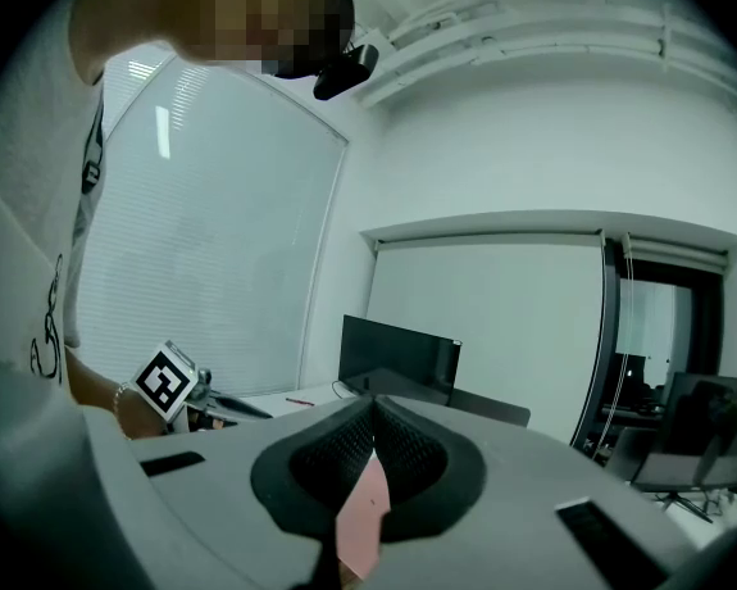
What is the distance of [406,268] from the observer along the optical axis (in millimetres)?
1192

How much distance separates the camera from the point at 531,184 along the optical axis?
2.135ft

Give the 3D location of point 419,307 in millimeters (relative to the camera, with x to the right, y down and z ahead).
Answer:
(298, 71, 1095)

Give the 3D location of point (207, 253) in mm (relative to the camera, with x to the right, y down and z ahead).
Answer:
(-733, -190, 721)

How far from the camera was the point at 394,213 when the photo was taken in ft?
3.723

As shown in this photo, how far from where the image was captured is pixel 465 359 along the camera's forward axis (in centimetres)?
88.1

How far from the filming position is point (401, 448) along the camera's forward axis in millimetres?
75

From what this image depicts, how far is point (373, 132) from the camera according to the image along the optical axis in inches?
52.59

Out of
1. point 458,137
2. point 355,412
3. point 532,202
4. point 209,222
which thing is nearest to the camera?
point 355,412

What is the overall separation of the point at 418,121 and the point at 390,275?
4.094 feet

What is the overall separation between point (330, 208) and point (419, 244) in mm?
612

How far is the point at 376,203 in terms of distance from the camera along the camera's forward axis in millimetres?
1260

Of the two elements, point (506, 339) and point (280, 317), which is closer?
point (506, 339)

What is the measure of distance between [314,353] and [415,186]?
47.46 inches

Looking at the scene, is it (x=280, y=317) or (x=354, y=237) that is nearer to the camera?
(x=280, y=317)

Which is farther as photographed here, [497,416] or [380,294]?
[380,294]

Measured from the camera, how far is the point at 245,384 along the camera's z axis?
2.877ft

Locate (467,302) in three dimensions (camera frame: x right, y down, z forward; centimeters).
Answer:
(50.8, 3.6, 92.7)

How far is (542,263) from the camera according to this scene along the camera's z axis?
0.713 m

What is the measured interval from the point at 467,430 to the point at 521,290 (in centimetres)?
97.7

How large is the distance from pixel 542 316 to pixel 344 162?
147.6cm

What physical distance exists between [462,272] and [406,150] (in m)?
0.967

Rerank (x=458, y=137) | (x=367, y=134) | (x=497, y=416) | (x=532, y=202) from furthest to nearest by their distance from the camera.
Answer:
(x=367, y=134), (x=458, y=137), (x=532, y=202), (x=497, y=416)
